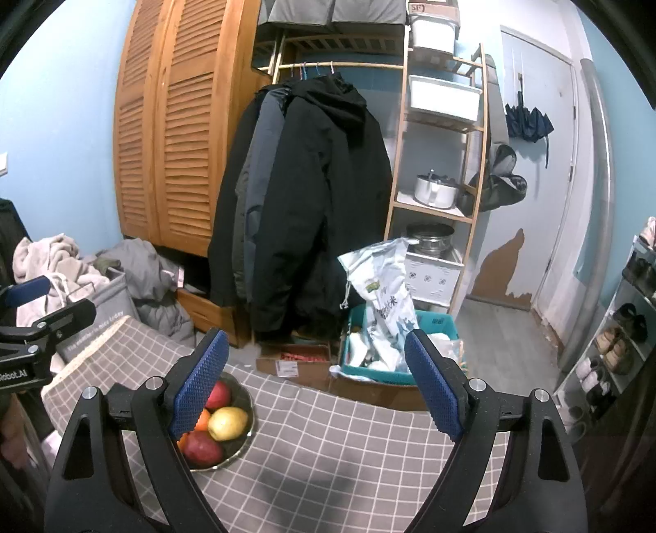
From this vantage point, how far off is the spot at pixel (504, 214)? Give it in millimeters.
I'd say 1274 millimeters.
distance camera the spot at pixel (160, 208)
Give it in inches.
Approximately 34.2 inches.
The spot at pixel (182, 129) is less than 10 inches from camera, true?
nope
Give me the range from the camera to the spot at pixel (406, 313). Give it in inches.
Around 28.7 inches.
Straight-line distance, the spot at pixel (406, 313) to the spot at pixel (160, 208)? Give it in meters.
Somewhere around 0.993 meters.
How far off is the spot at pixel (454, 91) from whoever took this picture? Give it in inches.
About 20.5 inches from the camera.
